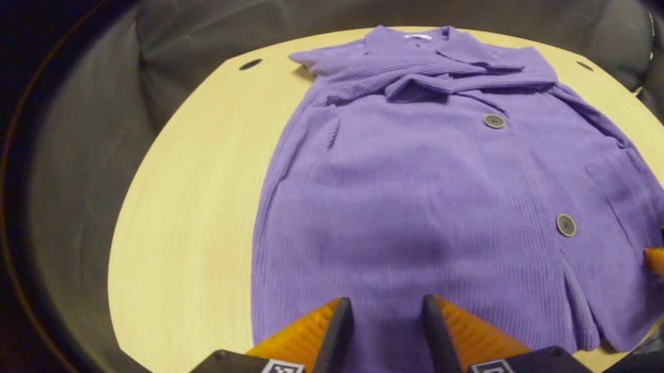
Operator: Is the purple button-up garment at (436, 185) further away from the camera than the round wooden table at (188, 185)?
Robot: no
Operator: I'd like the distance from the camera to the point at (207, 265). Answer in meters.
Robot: About 0.176 meters.
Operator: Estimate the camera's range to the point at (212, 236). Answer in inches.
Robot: 7.6 inches, roughly.
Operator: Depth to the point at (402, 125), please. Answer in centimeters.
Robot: It's about 20.4 centimeters away.
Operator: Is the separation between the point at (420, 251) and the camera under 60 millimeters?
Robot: no
